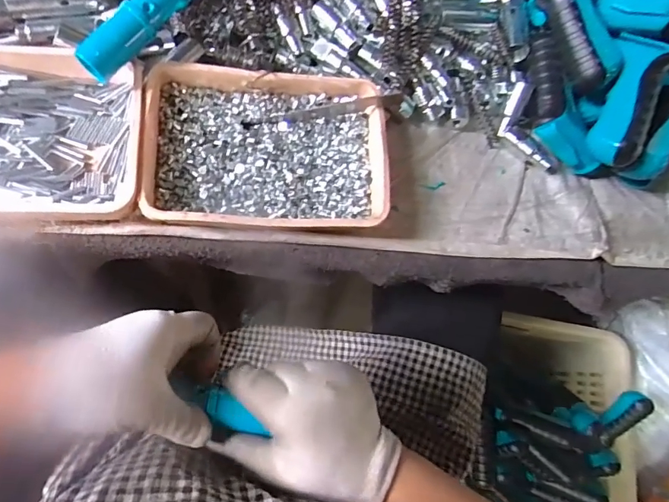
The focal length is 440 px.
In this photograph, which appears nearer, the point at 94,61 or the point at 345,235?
the point at 94,61

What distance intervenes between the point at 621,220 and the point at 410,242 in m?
0.228

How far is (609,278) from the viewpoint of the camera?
1.520 ft

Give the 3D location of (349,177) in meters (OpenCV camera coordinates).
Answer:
(0.012, -0.065, 0.394)

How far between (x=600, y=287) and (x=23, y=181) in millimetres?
535

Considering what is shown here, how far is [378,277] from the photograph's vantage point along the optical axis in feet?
1.350

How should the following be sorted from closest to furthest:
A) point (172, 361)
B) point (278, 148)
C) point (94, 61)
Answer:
1. point (172, 361)
2. point (94, 61)
3. point (278, 148)

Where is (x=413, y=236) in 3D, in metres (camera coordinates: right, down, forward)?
(0.072, -0.014, 0.419)

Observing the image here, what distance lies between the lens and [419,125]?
455mm

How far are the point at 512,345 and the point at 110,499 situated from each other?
891mm

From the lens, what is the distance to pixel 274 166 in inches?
15.06

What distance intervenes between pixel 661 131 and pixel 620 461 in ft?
1.831

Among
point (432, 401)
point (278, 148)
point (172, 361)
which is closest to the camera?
point (172, 361)

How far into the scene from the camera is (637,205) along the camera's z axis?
49.0cm

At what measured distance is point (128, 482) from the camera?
0.245 metres

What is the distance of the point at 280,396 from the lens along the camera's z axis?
0.287 metres

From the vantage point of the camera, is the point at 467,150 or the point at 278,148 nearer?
the point at 278,148

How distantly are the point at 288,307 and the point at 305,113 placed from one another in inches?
21.74

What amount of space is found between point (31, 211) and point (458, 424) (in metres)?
0.467

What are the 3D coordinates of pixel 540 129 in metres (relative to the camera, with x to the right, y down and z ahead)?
(0.192, -0.114, 0.437)

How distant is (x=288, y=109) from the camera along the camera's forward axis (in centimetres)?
39.7

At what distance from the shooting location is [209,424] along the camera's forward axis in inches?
11.30

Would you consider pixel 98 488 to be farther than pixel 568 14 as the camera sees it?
No
